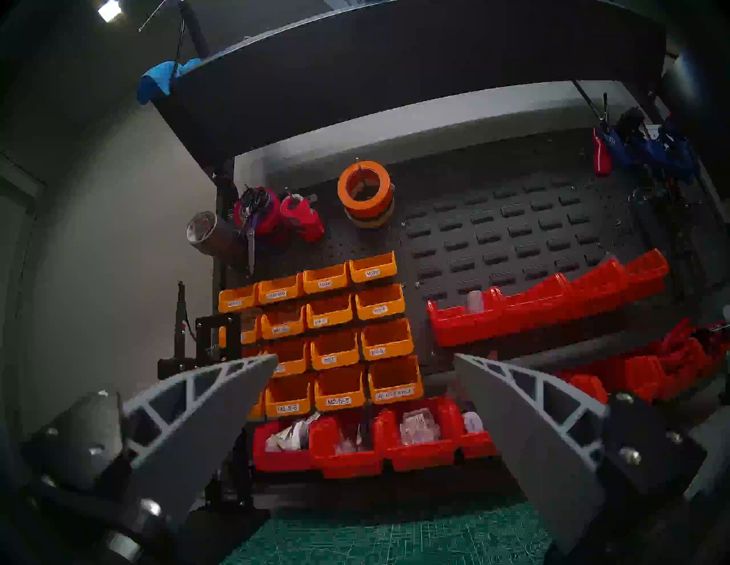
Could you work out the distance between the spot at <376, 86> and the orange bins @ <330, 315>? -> Approx. 58.6 centimetres.
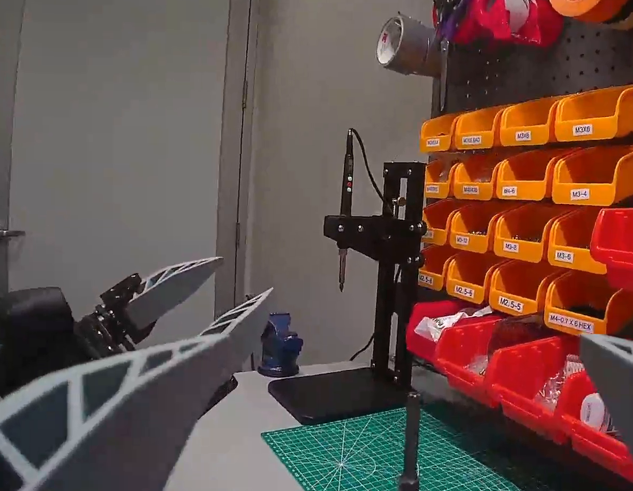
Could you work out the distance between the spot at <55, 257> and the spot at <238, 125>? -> Approx. 93.5 centimetres.
